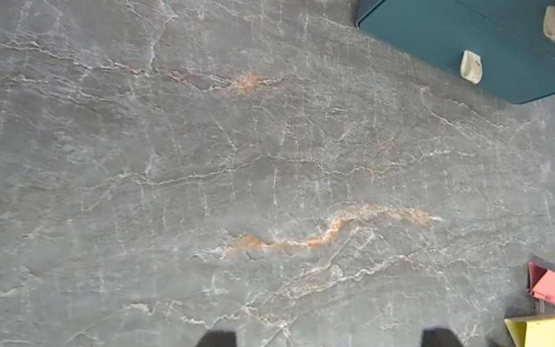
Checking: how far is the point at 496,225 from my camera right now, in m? 0.355 metres
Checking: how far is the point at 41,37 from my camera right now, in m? 0.247 metres
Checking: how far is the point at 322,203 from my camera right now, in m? 0.298 metres
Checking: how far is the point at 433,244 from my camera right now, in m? 0.328 metres
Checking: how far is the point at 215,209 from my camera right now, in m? 0.272 metres
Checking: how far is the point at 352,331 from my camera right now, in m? 0.295 metres
